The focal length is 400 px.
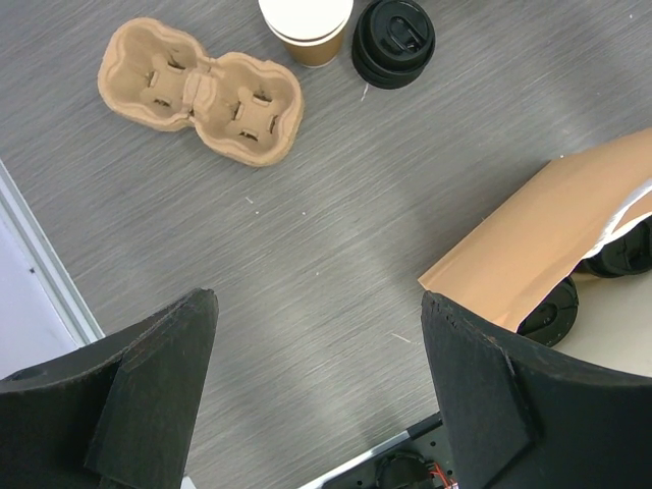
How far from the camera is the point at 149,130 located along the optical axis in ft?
1.57

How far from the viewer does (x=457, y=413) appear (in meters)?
0.11

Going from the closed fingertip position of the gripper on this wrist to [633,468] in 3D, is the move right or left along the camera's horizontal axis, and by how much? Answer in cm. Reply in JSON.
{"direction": "right", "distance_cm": 4.4}

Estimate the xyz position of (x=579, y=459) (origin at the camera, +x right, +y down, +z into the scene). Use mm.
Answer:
(39, 33, 62)

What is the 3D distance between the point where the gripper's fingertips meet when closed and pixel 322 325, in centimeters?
33.9

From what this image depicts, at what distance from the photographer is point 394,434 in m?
0.48

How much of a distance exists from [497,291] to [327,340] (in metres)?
0.28

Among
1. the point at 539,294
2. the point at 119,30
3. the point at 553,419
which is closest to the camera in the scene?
the point at 553,419

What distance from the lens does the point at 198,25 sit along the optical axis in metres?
0.47

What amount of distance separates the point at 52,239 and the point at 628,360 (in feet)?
1.98

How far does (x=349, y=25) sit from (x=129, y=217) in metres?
0.35

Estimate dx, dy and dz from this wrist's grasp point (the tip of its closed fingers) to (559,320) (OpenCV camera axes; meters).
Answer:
(0.209, 0.047, 0.201)

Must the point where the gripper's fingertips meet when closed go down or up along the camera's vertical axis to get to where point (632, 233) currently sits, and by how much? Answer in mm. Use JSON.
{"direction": "up", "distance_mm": 29}

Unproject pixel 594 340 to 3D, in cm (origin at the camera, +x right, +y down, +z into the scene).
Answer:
(22.6, 7.9, 33.4)

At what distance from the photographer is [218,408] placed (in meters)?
0.49

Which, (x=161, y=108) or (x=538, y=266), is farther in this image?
(x=161, y=108)

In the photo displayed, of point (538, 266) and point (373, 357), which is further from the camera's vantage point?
point (373, 357)

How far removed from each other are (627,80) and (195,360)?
55.2cm

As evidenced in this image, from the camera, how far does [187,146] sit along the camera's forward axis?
47.7 centimetres

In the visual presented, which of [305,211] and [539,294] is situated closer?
[539,294]

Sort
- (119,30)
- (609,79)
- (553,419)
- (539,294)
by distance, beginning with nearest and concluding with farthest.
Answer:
(553,419) < (539,294) < (119,30) < (609,79)

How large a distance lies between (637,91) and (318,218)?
39.2cm

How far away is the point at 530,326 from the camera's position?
13.73 inches

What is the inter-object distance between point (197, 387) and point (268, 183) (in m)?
0.37

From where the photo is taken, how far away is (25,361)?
456 mm

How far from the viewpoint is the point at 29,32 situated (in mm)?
481

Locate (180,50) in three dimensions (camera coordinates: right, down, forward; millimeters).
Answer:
(-156, -210, 424)
